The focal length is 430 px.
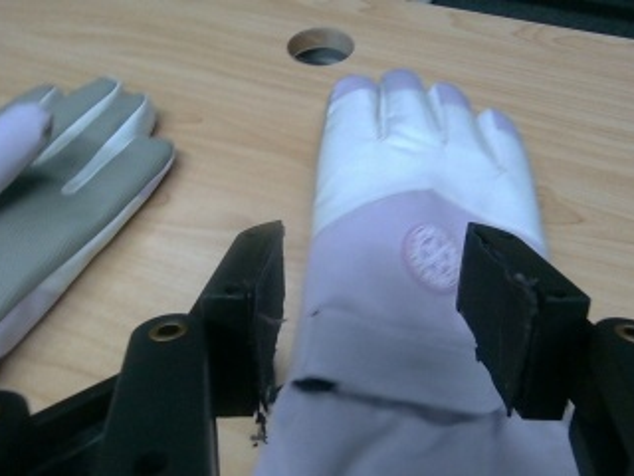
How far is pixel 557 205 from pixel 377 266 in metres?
0.12

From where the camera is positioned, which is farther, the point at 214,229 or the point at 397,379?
the point at 214,229

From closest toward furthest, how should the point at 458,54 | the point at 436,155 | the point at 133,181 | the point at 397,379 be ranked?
the point at 397,379, the point at 436,155, the point at 133,181, the point at 458,54

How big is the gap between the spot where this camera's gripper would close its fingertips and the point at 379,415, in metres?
0.06

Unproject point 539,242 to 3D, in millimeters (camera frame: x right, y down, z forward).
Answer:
(97, 2, 183)

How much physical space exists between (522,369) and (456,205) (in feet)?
0.41

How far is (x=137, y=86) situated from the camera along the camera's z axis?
0.30 meters

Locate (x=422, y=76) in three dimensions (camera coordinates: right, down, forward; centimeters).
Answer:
(7.4, -11.2, 29.6)

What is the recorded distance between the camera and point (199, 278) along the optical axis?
212 mm

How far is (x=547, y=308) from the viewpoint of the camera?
0.221ft

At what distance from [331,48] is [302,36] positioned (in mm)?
25

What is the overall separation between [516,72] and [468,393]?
0.800 feet

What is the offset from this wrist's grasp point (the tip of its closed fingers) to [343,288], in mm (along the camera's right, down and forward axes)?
(-2, 13, 55)

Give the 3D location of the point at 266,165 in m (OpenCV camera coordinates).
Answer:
(-0.029, -0.042, 0.254)

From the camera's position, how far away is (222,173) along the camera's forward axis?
25.1 centimetres

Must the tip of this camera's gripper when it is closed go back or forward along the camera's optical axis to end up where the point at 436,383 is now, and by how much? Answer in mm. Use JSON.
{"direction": "forward", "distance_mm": 32}

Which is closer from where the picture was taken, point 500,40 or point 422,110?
point 422,110

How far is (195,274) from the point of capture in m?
0.21

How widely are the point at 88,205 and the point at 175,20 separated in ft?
0.68

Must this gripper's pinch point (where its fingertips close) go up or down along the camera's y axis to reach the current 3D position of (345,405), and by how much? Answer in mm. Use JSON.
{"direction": "down", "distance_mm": 50}

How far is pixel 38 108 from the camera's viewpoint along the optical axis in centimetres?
19.4

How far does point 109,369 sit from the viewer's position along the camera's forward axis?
189mm

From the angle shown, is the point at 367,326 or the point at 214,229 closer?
the point at 367,326

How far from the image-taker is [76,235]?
0.21 m

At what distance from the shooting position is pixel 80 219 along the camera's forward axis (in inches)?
8.29

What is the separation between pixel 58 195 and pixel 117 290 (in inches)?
2.26

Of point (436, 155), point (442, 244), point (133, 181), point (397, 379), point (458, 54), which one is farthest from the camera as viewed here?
point (458, 54)
